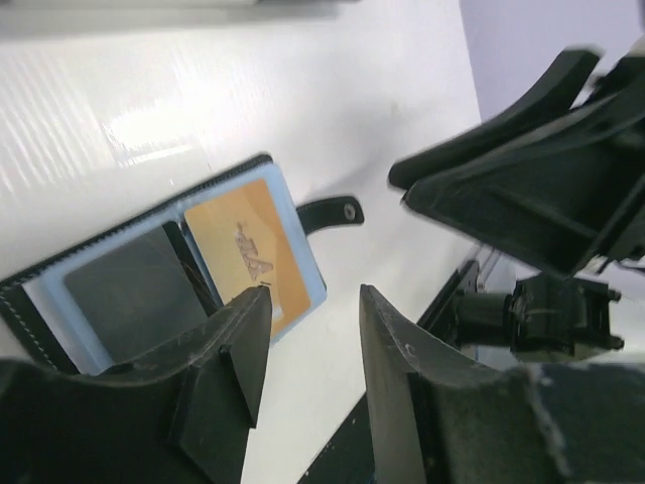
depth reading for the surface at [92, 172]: 6.6 inches
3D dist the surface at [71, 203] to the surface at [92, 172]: 0.6 inches
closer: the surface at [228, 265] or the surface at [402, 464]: the surface at [402, 464]
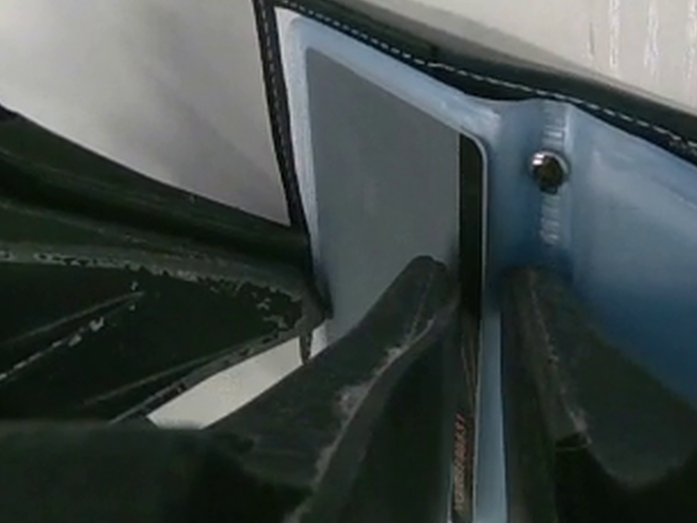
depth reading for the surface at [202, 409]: 13.3 inches
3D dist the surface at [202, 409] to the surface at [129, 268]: 6.0 inches
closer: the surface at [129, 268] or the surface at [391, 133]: the surface at [391, 133]
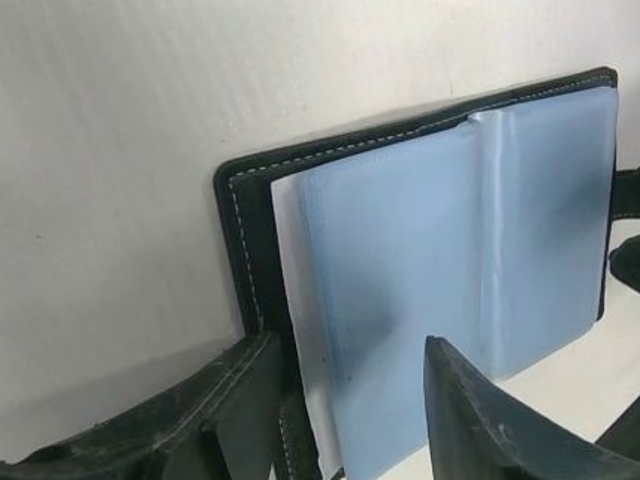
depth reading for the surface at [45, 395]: 5.0 inches
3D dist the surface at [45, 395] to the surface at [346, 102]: 3.9 inches
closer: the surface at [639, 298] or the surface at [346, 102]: the surface at [346, 102]
